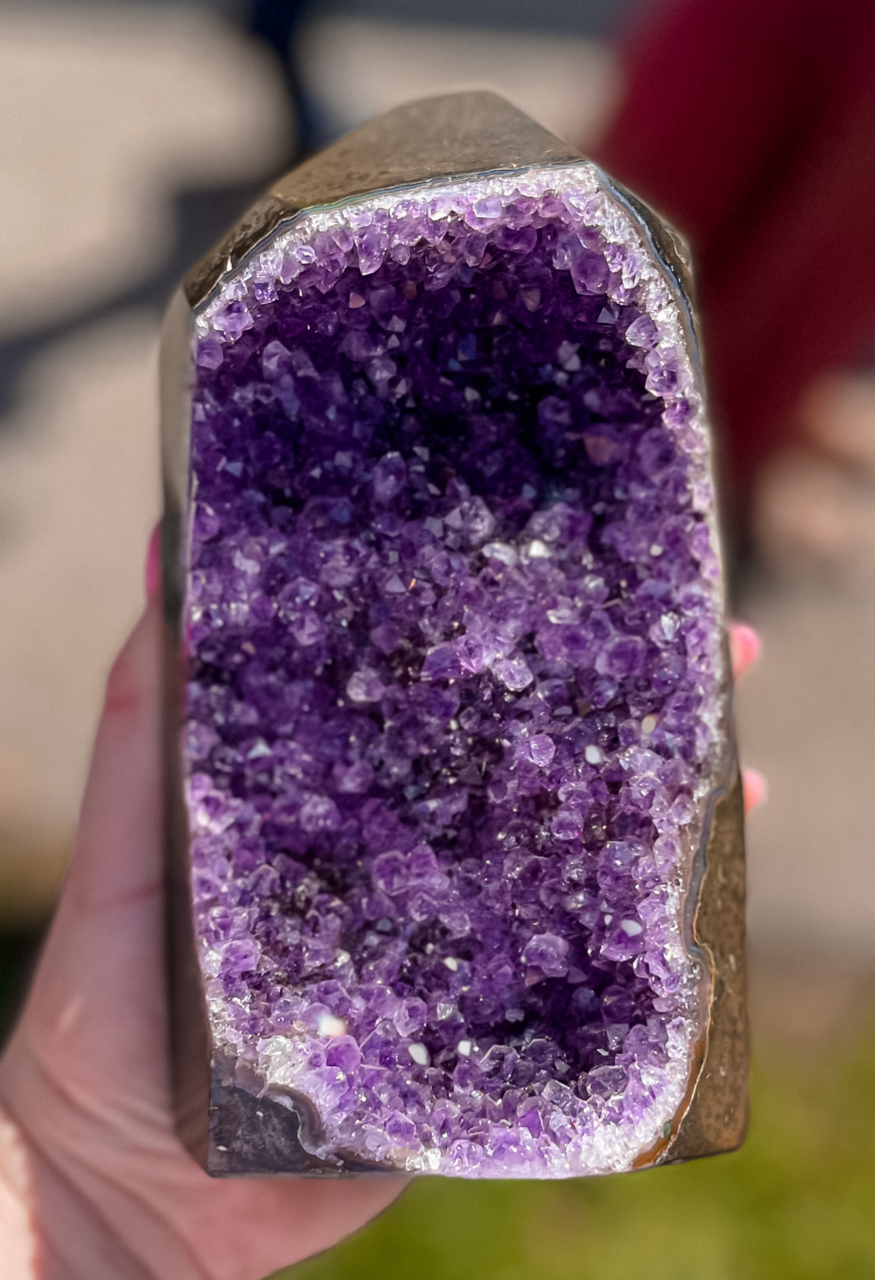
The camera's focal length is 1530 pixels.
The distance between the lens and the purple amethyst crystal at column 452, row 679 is 23.6 cm.
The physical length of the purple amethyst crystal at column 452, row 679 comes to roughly 15.0 cm.
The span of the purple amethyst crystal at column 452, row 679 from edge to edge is 8.1 cm.
